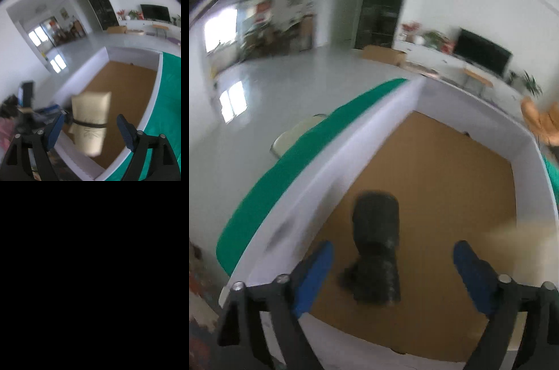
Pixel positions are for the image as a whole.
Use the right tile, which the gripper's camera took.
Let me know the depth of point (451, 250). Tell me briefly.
About 20.5cm from the camera.
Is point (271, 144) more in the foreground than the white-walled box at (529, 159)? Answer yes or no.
no
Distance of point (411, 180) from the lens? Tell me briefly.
It's roughly 27.0cm from the lens.
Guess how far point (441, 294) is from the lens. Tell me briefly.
Looks like 17.0cm.
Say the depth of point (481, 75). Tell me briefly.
It's roughly 187.7cm from the lens.
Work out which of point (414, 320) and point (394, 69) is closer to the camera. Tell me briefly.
Point (414, 320) is closer to the camera.
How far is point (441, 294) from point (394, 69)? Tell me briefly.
About 263.7cm apart.
